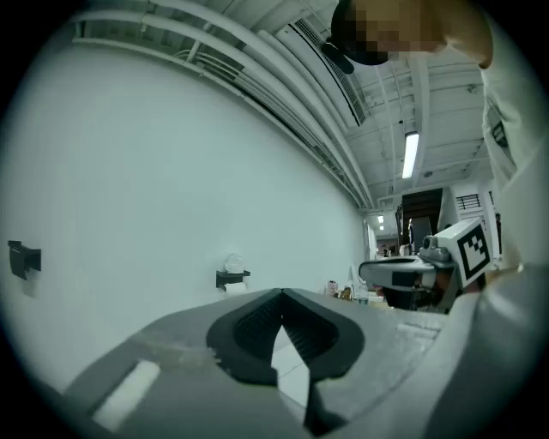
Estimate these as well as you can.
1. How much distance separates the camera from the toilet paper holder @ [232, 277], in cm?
About 62.8 centimeters.
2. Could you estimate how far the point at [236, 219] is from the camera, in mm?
About 796 millimeters.
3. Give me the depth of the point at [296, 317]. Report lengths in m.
About 0.080 meters.
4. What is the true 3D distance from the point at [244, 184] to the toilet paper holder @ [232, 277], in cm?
About 61.0 centimeters.
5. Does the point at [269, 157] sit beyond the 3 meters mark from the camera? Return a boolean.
False
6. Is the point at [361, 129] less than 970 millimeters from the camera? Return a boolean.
False
